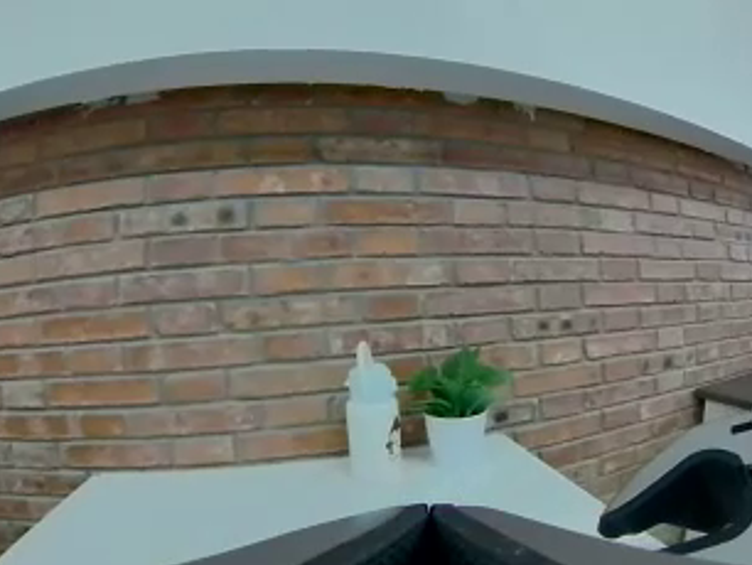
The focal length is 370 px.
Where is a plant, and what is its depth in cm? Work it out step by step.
Position in the image: (455, 391)
Opposite edges: (420, 406), (497, 368)
Size in pixels = sqrt((497 - 420)**2 + (406 - 368)**2) = 86 px
Actual size ~ 14.1 cm
Distance from the camera = focal length * actual size / size in pixels = 370 * 14.1 / 86 = 60.7 cm
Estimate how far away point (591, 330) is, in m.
0.81
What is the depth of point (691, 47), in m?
0.72
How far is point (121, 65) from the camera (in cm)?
41.4
